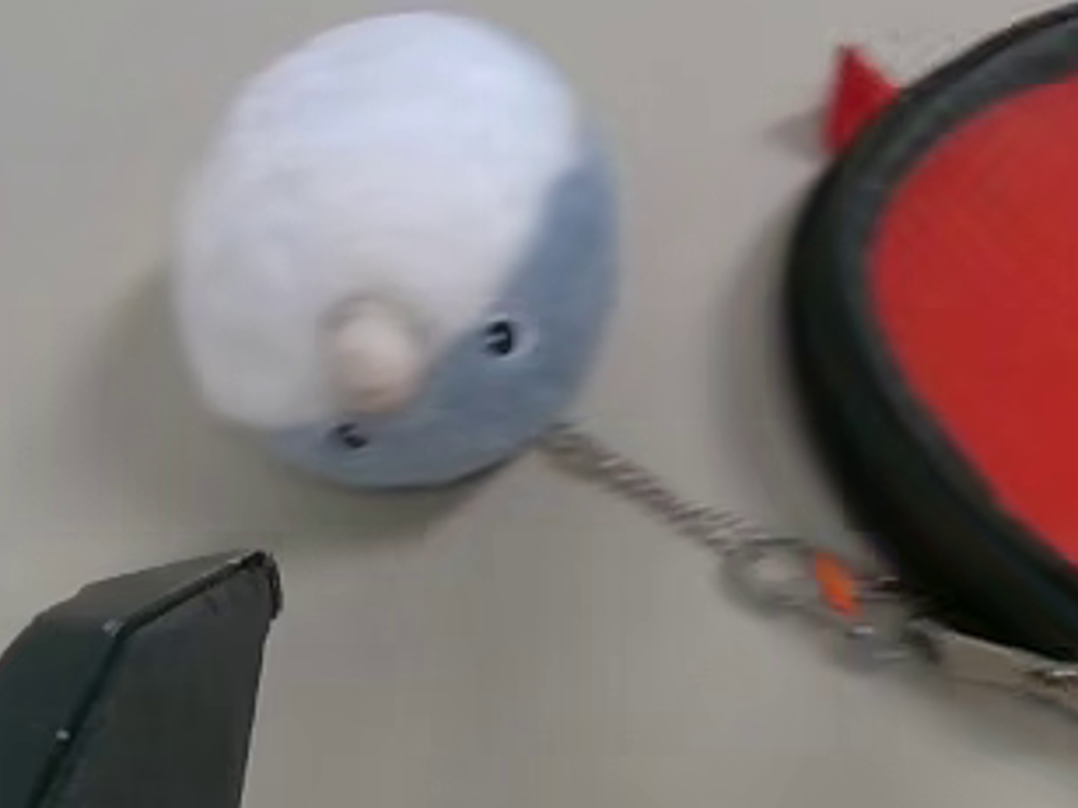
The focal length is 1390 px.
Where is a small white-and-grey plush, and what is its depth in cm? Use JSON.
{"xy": [404, 250], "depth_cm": 20.0}
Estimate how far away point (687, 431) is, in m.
0.24
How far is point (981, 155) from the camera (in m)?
0.27
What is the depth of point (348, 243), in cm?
19.8
